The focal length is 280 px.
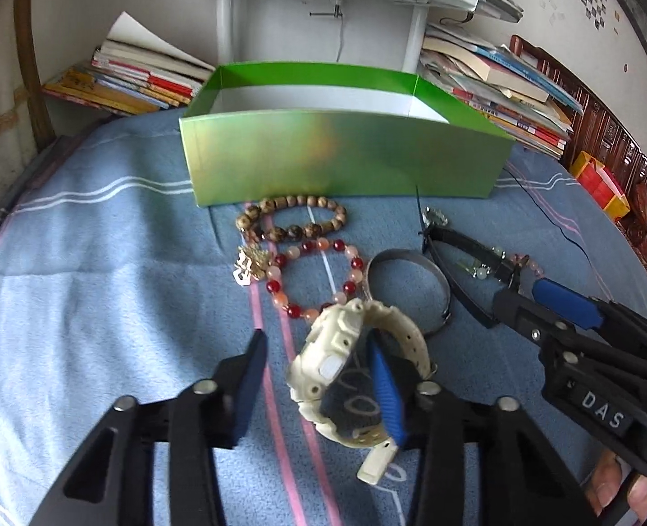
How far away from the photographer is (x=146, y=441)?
5.5 cm

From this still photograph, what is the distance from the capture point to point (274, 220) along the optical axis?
7.57 inches

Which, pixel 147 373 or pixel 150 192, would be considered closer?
pixel 147 373

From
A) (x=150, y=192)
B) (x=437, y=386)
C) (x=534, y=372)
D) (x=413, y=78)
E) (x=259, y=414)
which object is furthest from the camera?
(x=413, y=78)

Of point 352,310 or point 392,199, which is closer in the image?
point 352,310

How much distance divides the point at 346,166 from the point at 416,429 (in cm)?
17.5

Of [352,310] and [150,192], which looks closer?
[352,310]

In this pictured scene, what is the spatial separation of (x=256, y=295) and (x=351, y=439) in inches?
3.63

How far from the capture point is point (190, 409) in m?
0.062

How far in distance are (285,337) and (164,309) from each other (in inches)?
2.80

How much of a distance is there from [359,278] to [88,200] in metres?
0.259

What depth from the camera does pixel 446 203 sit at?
232 mm

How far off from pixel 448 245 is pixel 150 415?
208 millimetres

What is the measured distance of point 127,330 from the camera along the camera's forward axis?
0.125m

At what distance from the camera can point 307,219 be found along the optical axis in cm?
19.8

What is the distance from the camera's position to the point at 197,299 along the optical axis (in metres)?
0.146

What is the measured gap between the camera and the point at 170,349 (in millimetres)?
122

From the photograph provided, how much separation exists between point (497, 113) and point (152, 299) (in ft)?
1.719

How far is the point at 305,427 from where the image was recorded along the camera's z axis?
11.0 cm

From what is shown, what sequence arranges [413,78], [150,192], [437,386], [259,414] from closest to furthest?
[437,386], [259,414], [150,192], [413,78]

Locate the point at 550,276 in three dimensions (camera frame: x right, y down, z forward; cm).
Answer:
(20.8, 1.2, 19.0)

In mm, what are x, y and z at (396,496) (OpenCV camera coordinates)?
(34, 106, 90)

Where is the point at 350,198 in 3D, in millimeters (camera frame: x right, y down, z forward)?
(22, -52, 218)
